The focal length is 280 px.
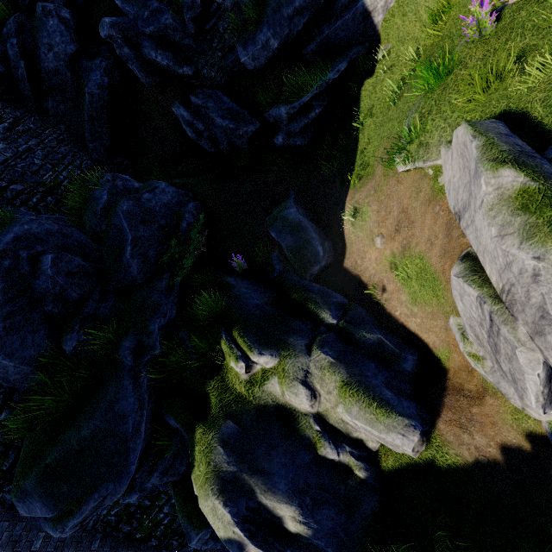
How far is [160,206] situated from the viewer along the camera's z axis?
9438 millimetres

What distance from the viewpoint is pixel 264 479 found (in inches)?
191

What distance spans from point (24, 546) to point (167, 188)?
11.0 meters

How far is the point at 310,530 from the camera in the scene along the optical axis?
15.0ft

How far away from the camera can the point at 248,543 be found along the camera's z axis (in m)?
4.40

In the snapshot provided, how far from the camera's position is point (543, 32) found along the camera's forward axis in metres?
4.20

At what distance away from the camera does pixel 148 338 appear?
673 cm

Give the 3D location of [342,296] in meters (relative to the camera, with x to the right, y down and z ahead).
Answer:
(1.80, 0.55, 7.43)

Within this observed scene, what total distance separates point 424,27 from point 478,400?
8231 millimetres

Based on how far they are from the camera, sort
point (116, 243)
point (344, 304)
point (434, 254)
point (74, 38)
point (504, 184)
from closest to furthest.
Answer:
point (504, 184), point (434, 254), point (344, 304), point (116, 243), point (74, 38)

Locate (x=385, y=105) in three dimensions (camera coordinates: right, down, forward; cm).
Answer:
(291, -454, 736)

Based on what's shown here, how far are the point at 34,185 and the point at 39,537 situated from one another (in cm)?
1221

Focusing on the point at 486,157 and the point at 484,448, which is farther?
the point at 484,448

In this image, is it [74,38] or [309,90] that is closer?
[309,90]

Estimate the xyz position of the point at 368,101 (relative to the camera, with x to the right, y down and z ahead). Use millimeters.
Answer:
(2660, -5011, 7918)

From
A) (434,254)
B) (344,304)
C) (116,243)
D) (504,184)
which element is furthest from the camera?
(116,243)

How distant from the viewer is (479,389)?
4.83 meters

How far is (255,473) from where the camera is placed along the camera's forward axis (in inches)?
192

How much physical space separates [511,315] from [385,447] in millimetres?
3664

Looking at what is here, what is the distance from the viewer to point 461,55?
515 cm

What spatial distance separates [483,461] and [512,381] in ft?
5.77

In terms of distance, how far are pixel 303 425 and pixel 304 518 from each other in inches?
54.6

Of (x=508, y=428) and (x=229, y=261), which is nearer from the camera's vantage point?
(x=508, y=428)
